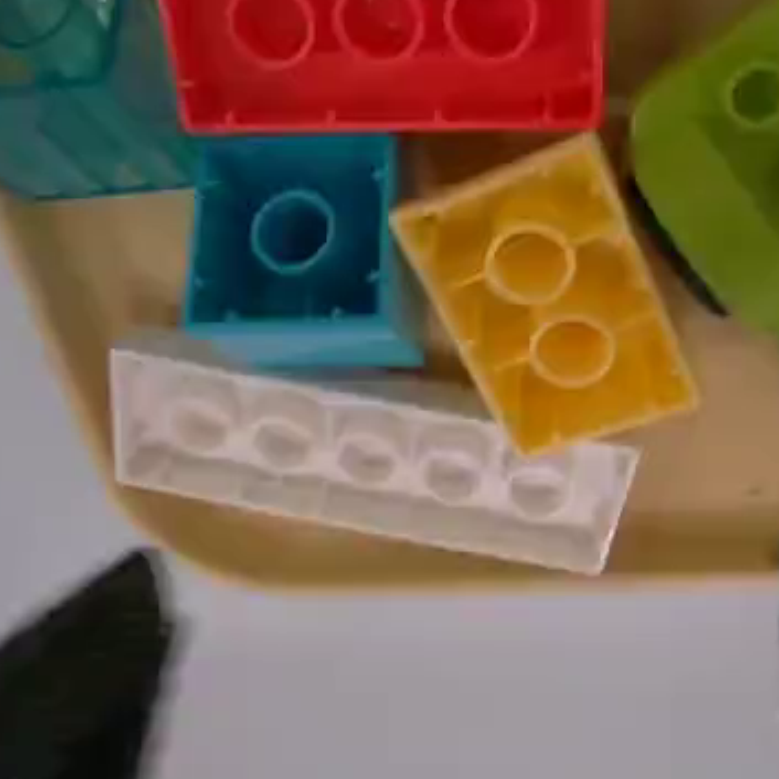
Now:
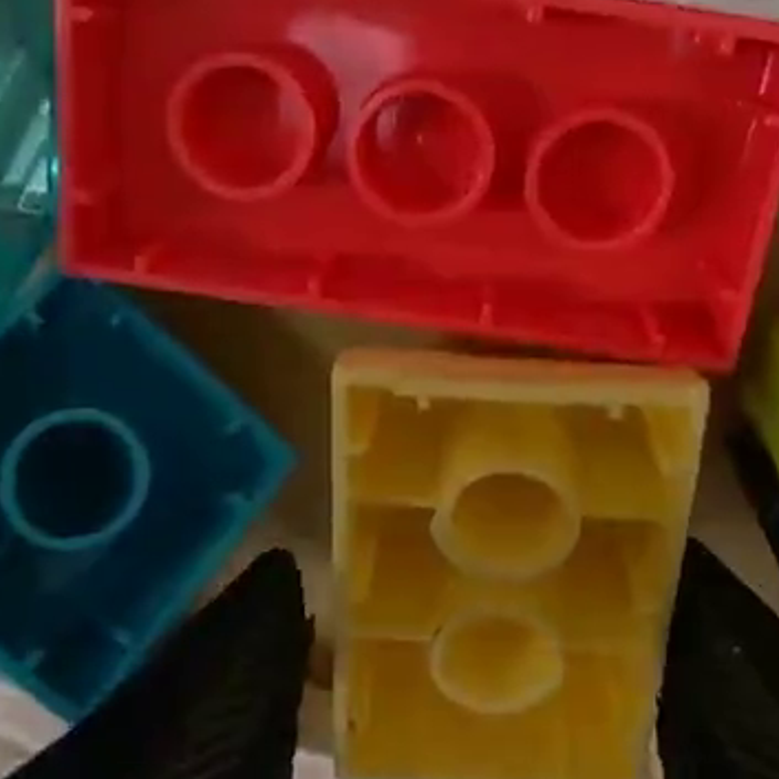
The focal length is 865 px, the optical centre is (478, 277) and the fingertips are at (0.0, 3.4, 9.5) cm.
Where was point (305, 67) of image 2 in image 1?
out of view
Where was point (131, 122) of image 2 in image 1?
[206, 33]
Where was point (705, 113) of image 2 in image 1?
out of view
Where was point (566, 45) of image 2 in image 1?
out of view
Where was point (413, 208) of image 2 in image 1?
[383, 54]
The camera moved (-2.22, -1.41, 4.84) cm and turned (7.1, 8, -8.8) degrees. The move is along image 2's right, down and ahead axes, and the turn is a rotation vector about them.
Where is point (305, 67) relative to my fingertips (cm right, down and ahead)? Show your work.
Same point in image 1: out of view, so can't triangulate
Depth by eye ≈ 7.7 cm
Right of the camera = (x - centre x) * depth / focal length = (305 - 478) * 7.7 / 865 = -1.5 cm
Down from the camera = (y - centre y) * depth / focal length = (67 - 277) * 7.7 / 865 = -1.9 cm
Offset = (right, down, depth) - fingertips = (-1.5, -1.9, 7.7) - (0.0, 3.4, 9.5) = (-1.5, -5.3, -1.8) cm
Between the fingers? no
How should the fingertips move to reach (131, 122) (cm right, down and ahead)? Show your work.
Same point in image 1: (206, 33)
Lens distortion: small
With the camera's turn undone = (206, 33) rotated by (-7.1, -8, 8.8) degrees = (112, 87)
Parallax in y = 87 - 122 = -35 px
Pixels from centre = 87 - 277 = -190 px
Depth = (focal length * move down - pixels from centre * move ahead) / parallax = (865 * (-1.41) - (-190) * 4.84) / (-35) = (-1219.65 - (-919.6)) / (-35) = -300.05 / (-35) = 8.6 cm
Right of the camera = (x - centre x) * depth / focal length = (131 - 478) * 8.6 / 865 = -3.4 cm
Down from the camera = (y - centre y) * depth / focal length = (122 - 277) * 8.6 / 865 = -1.5 cm
Offset = (right, down, depth) - fingertips = (-3.4, -1.5, 8.6) - (0.0, 3.4, 9.5) = (-3.4, -4.9, -0.9) cm
Between the fingers? no
